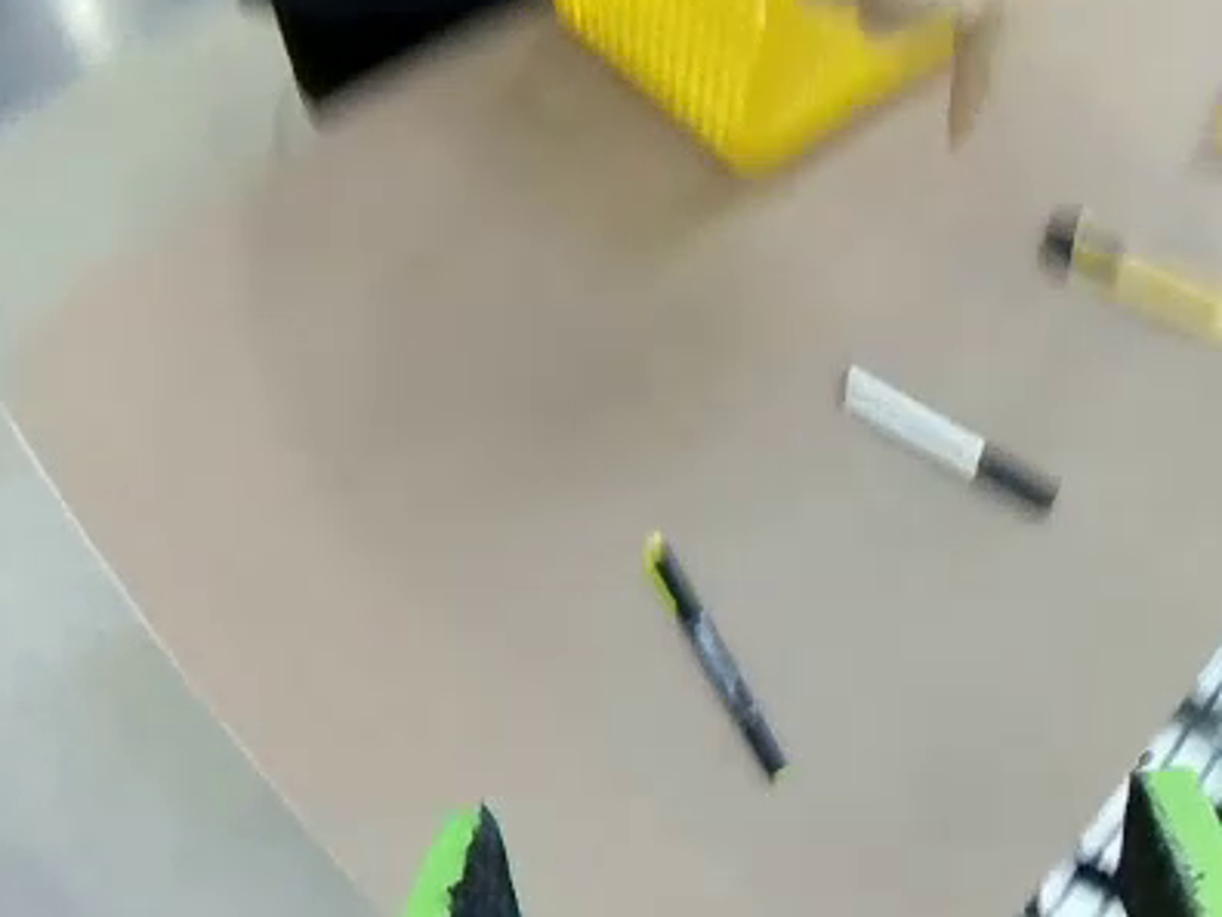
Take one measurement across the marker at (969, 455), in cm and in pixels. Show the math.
Real size ≈ 13.3 cm
Opposite edges: (847, 387), (1051, 502)
Apparent size = sqrt((1051 - 847)^2 + (502 - 387)^2) = 234 px
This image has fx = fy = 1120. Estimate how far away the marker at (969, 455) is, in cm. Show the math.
Distance = focal length * real size / apparent size = 1120 * 13.3 / 234 = 63.7 cm
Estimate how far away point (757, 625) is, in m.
0.557
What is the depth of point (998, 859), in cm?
53.3
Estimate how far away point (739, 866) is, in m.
0.508
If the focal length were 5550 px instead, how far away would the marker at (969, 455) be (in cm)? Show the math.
Distance = focal length * real size / apparent size = 5550 * 13.3 / 234 = 315.4 cm
